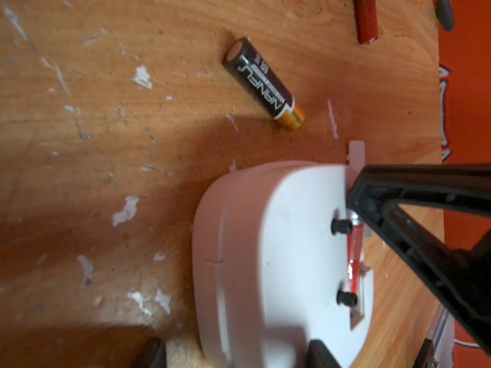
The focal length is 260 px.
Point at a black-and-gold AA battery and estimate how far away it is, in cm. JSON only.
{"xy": [245, 64], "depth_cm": 11.1}
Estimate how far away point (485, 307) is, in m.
0.105
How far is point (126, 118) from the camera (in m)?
0.089
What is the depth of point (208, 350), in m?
0.103
